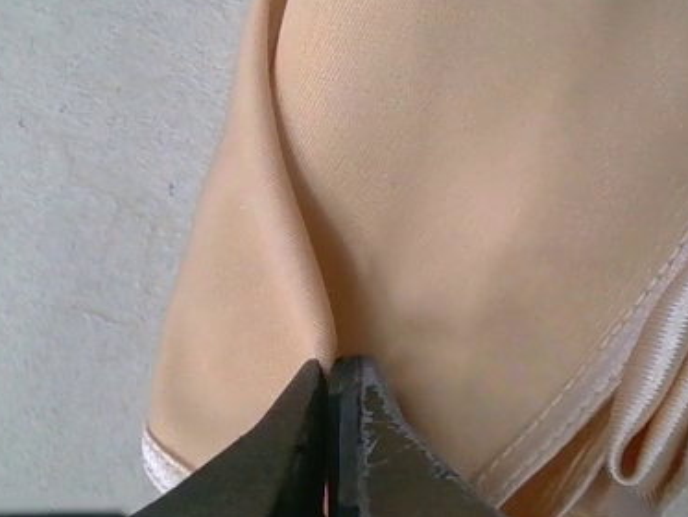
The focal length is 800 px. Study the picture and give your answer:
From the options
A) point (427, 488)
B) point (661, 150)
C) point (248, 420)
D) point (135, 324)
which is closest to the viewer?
point (427, 488)

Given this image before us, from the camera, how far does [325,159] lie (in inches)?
5.77

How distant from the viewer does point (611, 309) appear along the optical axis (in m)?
0.142

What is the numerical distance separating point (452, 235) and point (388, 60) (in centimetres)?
3.4

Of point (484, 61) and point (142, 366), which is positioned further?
point (142, 366)

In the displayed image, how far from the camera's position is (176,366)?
16.2cm

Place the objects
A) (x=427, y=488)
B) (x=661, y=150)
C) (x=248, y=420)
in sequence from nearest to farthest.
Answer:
1. (x=427, y=488)
2. (x=661, y=150)
3. (x=248, y=420)

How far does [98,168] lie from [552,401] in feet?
0.359

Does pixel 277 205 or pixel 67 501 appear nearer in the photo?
pixel 277 205

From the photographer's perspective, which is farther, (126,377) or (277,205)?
(126,377)

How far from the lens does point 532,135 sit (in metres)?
0.139

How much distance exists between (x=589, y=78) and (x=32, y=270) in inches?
5.24

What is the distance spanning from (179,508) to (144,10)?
119mm

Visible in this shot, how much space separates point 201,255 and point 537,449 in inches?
2.95

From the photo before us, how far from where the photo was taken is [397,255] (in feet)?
0.488

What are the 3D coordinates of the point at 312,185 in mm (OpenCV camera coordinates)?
(-6, -14, 148)

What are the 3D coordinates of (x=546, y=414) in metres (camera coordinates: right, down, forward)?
(0.039, 0.030, 0.150)

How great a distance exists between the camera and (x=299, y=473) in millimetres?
93

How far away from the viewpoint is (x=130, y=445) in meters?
0.192

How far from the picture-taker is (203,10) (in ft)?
0.537

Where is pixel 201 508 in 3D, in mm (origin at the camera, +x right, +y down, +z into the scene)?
(-14, 25, 81)

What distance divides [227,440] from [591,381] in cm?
7.0

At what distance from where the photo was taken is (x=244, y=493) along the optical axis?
0.281ft
